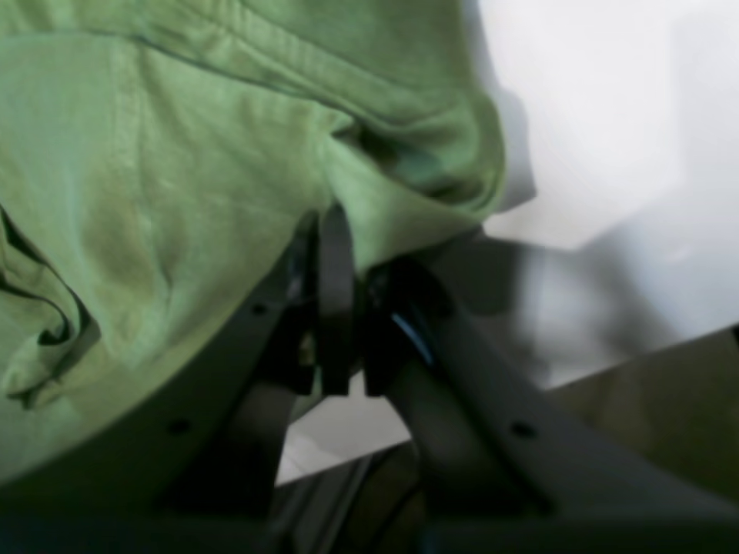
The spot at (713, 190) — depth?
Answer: 87 millimeters
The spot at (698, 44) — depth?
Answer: 78 millimeters
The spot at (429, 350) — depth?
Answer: 75 millimeters
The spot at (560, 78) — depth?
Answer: 88 millimeters
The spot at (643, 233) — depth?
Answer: 96 millimeters
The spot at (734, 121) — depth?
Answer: 81 millimeters
